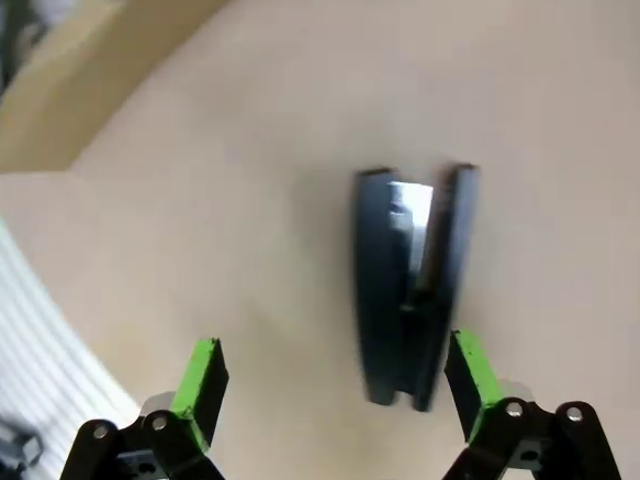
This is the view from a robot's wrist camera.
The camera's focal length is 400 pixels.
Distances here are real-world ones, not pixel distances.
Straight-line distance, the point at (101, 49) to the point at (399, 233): 15 cm.
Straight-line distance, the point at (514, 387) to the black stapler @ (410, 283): 8 cm.
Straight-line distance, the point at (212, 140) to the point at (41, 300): 34 cm.
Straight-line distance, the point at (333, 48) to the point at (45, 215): 20 cm.
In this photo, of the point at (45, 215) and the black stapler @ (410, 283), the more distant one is the point at (45, 215).
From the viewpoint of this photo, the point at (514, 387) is 10 cm away.
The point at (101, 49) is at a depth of 14 cm.
